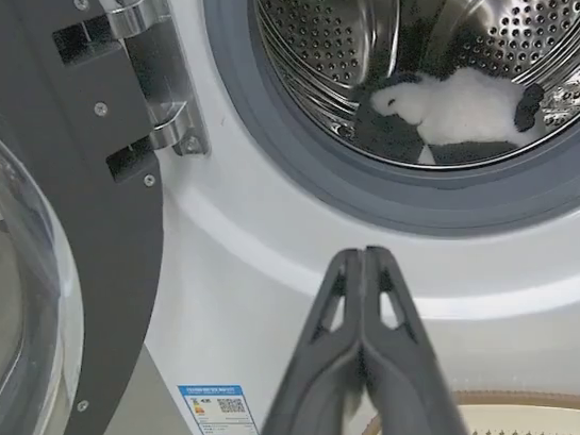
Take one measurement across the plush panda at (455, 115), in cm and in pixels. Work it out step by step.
Actual span: about 20.1 cm
Edges: (356, 124), (539, 109)
Span in pixels = sqrt((539 - 356)^2 + (124 - 109)^2) = 184 px
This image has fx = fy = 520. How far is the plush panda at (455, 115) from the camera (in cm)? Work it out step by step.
Distance = focal length * actual span / span in pixels = 520 * 20.1 / 184 = 56.8 cm
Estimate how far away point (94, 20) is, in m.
0.294
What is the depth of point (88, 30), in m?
0.296
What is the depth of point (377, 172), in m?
0.472
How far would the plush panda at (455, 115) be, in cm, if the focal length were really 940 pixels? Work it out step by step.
Distance = focal length * actual span / span in pixels = 940 * 20.1 / 184 = 102.7 cm
